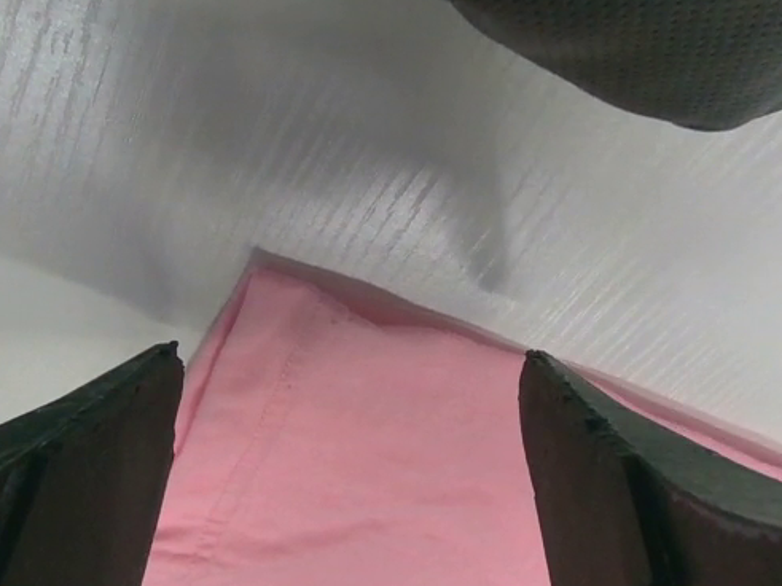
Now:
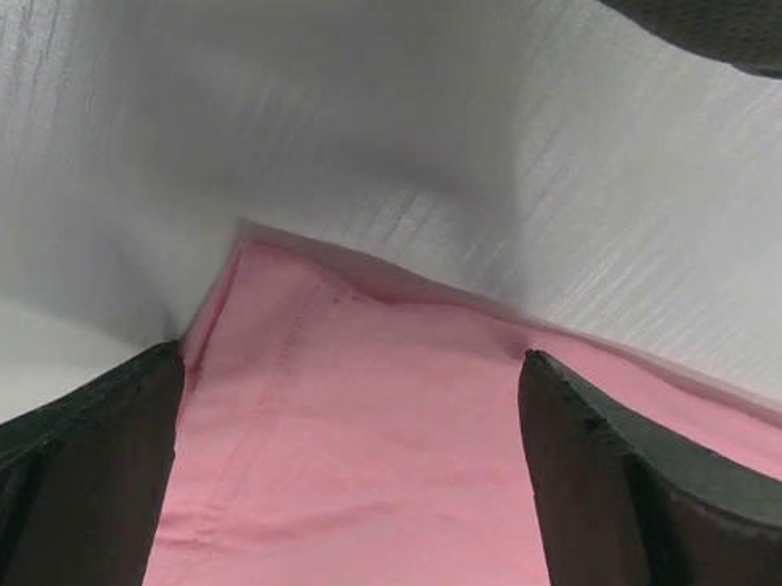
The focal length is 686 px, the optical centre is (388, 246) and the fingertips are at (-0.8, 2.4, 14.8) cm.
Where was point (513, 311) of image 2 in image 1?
[494, 335]
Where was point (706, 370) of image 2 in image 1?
[672, 395]
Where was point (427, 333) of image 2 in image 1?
[417, 354]
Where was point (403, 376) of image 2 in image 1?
[394, 395]
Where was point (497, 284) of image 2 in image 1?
[480, 309]
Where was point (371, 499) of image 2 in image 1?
[363, 517]
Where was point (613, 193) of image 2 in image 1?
[582, 227]
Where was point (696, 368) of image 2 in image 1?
[662, 393]
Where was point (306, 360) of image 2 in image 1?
[306, 378]
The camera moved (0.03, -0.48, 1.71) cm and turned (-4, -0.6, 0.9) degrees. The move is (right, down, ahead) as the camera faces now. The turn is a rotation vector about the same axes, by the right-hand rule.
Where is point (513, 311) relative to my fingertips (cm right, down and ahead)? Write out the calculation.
Match in image 1: (494, 335)
Lens distortion: small
Without the rotation = (494, 335) rotated by (4, 0.6, -0.9) degrees = (502, 285)
Disparity in y = 285 - 311 = -26 px
Pixels from centre = 285 - 246 = 39 px
Depth = (focal length * move down - pixels from centre * move ahead) / disparity = (686 * (-0.48) - 39 * 1.71) / (-26) = (-329.28 - 66.69) / (-26) = -395.97 / (-26) = 15.2 cm
Right of the camera = (x - centre x) * depth / focal length = (513 - 388) * 15.2 / 686 = 2.8 cm
Down from the camera = (y - centre y) * depth / focal length = (311 - 246) * 15.2 / 686 = 1.4 cm
Offset = (right, down, depth) - fingertips = (2.8, 1.4, 15.2) - (-0.8, 2.4, 14.8) = (3.6, -1.0, 0.4) cm
Is that point where the fingertips would close? maybe
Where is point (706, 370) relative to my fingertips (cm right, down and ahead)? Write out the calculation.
Match in image 1: (672, 395)
Lens distortion: small
Without the rotation = (672, 395) rotated by (4, 0.6, -0.9) degrees = (679, 342)
Disparity in y = 342 - 370 = -28 px
Pixels from centre = 342 - 246 = 96 px
Depth = (focal length * move down - pixels from centre * move ahead) / disparity = (686 * (-0.48) - 96 * 1.71) / (-28) = (-329.28 - 164.16) / (-28) = -493.44 / (-28) = 17.6 cm
Right of the camera = (x - centre x) * depth / focal length = (706 - 388) * 17.6 / 686 = 8.2 cm
Down from the camera = (y - centre y) * depth / focal length = (370 - 246) * 17.6 / 686 = 3.2 cm
Offset = (right, down, depth) - fingertips = (8.2, 3.2, 17.6) - (-0.8, 2.4, 14.8) = (9.0, 0.8, 2.8) cm
Is that point where the fingertips would close? no
